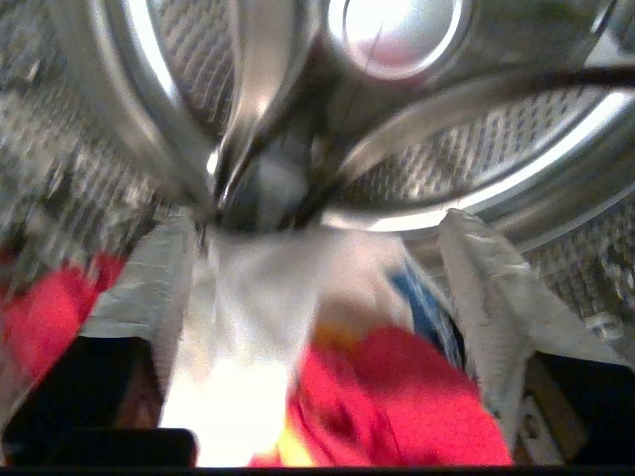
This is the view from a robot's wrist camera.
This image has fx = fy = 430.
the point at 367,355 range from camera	24 cm
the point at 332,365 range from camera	22 cm
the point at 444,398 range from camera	23 cm
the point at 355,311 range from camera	27 cm
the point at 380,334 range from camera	26 cm
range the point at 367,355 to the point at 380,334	2 cm
